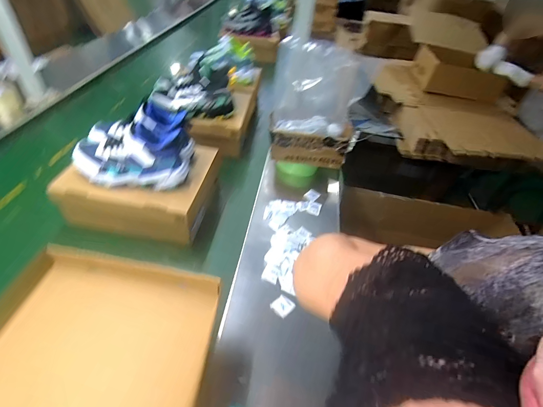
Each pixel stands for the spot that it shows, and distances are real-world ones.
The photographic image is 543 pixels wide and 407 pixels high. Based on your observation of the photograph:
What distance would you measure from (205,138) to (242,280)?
49.1 cm

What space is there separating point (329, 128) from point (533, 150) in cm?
107.1

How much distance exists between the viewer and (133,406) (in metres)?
0.41

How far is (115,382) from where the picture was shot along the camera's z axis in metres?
0.42

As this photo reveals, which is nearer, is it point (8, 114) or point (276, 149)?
point (276, 149)

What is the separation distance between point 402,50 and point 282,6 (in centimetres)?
81.7

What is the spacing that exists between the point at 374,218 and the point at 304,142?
1.802 ft

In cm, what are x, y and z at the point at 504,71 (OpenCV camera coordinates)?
(96.1, -54.5, 121.3)

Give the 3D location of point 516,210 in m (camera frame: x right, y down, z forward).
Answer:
(1.405, 0.043, 1.688)

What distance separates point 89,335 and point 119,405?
0.11 metres

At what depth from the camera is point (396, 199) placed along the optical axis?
1128mm

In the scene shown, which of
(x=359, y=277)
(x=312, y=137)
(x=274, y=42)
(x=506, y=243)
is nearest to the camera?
(x=359, y=277)

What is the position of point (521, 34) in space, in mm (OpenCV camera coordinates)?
(1091, -742, 1287)

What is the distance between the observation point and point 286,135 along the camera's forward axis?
0.83 meters

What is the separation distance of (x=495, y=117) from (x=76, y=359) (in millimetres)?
1596

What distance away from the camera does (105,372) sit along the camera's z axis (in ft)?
1.39

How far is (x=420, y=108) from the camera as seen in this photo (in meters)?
1.17

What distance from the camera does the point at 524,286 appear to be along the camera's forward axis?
0.630ft

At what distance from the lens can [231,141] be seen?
0.95m

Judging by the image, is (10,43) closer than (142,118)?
No

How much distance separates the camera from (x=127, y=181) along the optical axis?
2.140ft

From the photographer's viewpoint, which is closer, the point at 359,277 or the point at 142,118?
the point at 359,277

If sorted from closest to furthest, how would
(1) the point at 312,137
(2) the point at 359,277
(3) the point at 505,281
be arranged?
(2) the point at 359,277 < (3) the point at 505,281 < (1) the point at 312,137
